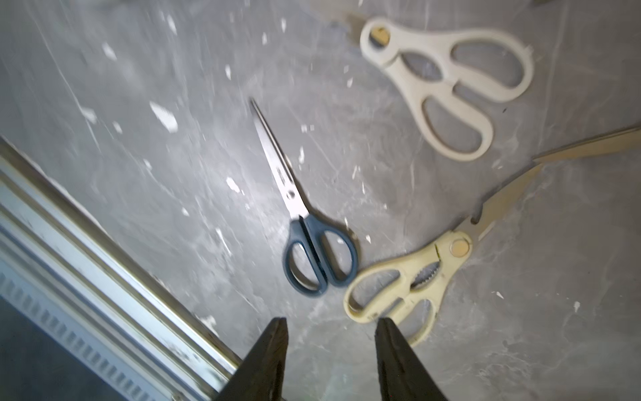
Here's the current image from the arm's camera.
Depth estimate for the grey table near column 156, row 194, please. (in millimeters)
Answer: 213 mm.
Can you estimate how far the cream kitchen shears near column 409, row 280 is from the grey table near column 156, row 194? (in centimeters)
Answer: 24.6 cm.
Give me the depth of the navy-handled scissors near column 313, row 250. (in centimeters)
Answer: 20.7 cm.
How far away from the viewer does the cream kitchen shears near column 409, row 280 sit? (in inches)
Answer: 7.9 in.
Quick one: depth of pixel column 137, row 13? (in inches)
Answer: 7.2 in.
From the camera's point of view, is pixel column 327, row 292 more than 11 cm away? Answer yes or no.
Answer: Yes.
